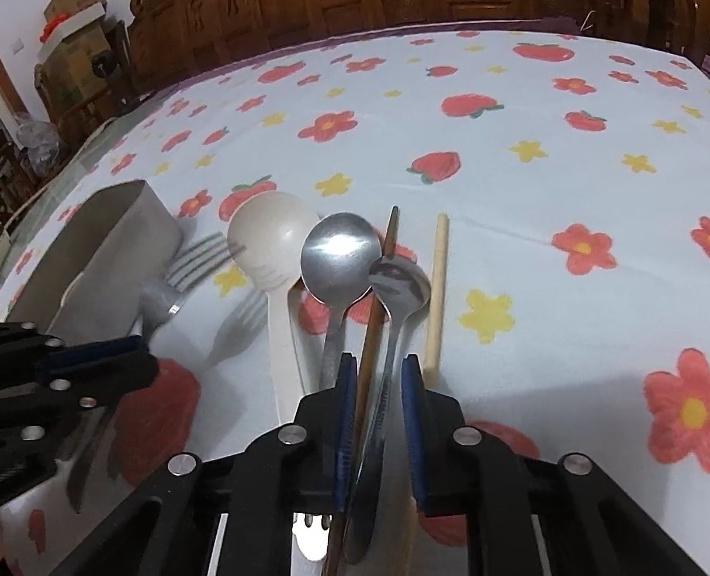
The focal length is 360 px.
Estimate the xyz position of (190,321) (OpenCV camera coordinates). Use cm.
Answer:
(-9.9, 2.1, 20.0)

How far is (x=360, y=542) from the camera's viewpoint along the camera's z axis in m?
0.11

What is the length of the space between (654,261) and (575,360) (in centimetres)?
7.7

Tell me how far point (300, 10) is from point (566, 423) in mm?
1414

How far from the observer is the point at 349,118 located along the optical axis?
11.92 inches

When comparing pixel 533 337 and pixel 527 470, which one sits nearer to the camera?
pixel 527 470

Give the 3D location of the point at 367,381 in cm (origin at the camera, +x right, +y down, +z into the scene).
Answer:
(0.5, 3.9, 14.6)

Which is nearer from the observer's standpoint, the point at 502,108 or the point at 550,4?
the point at 502,108

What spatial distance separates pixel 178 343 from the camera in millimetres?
192

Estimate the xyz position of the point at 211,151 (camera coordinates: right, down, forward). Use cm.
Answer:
(-15.8, -14.7, 35.0)

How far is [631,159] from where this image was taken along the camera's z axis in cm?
18.2

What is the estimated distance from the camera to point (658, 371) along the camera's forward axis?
0.11 meters

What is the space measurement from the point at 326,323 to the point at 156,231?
0.489ft

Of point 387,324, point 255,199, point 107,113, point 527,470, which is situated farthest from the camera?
point 107,113

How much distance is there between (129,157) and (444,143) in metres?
0.50

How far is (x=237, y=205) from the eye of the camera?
0.26m

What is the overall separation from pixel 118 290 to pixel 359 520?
19.7 centimetres

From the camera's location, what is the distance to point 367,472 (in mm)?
122

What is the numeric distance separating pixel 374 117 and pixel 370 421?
25.4 centimetres

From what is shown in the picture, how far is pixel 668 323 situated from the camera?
11.7cm

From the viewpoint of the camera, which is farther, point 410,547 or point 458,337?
point 458,337

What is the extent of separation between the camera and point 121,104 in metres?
1.46

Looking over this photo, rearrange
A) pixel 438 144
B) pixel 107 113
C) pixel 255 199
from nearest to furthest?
1. pixel 255 199
2. pixel 438 144
3. pixel 107 113
